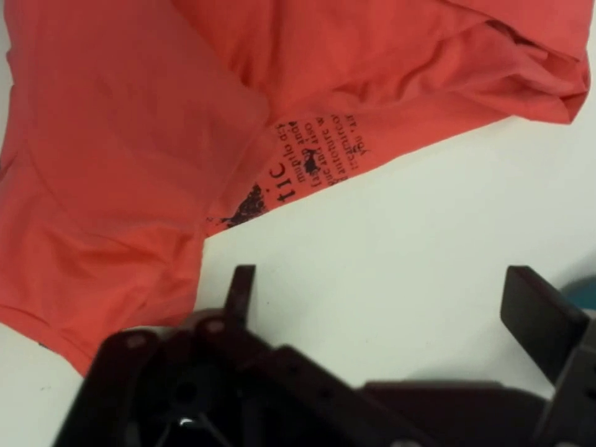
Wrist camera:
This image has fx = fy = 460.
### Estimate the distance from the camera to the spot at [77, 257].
Somewhere near 27 cm.

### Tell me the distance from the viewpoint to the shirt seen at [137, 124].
26 cm from the camera.

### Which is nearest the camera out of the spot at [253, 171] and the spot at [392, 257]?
The spot at [253, 171] is the nearer one.

